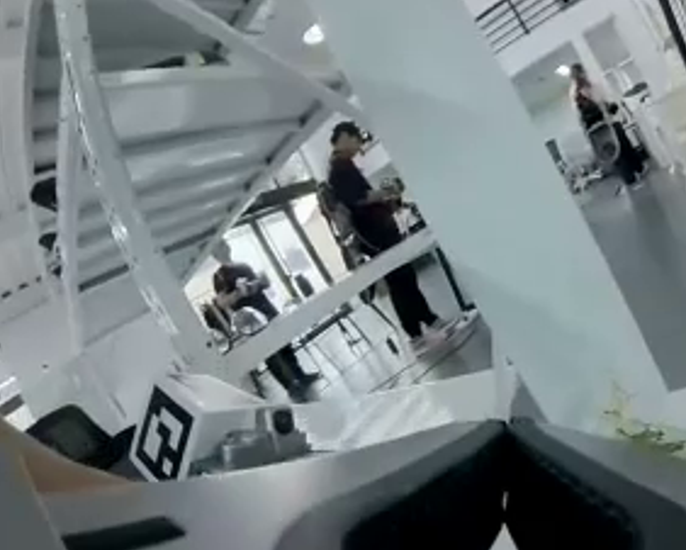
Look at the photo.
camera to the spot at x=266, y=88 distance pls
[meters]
about 0.758 m

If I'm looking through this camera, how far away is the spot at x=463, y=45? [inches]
about 22.3 in

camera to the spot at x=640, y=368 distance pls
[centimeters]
about 59.0 cm

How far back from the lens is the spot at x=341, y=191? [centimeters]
about 257.8 cm

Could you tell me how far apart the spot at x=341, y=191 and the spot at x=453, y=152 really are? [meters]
about 2.005 m

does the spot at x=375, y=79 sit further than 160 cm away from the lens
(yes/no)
no

